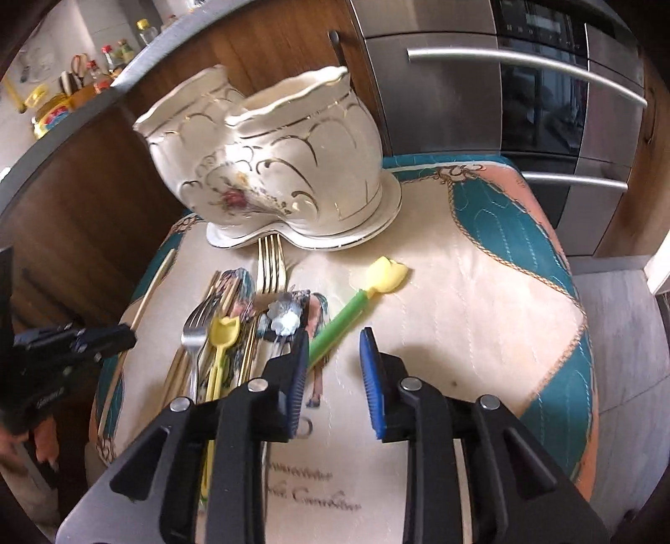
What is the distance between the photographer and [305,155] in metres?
0.120

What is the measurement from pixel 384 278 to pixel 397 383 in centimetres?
9.0

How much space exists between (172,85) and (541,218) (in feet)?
1.843

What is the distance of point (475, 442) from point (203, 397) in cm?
16.7

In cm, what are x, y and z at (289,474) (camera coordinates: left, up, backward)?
(2.3, -10.9, -10.8)

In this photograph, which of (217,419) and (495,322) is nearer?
(217,419)

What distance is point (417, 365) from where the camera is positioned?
4.95 inches

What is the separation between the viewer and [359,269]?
0.578ft

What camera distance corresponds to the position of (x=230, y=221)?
0.636ft

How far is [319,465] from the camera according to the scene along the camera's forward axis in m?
0.108

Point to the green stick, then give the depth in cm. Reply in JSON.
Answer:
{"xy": [341, 315], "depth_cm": 15.2}

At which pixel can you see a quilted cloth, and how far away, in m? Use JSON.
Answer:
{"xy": [460, 293], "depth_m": 0.141}

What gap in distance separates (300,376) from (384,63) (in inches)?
15.48

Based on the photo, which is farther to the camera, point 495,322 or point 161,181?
point 161,181

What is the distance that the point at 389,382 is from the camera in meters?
0.079

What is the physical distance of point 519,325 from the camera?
4.56 inches

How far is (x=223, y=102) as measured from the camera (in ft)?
0.435

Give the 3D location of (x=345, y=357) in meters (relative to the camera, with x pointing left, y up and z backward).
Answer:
(-0.008, -0.047, -0.142)

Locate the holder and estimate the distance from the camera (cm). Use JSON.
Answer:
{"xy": [284, 167], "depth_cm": 12.4}

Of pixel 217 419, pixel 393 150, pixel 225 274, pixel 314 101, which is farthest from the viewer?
pixel 393 150

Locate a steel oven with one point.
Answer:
[523, 104]
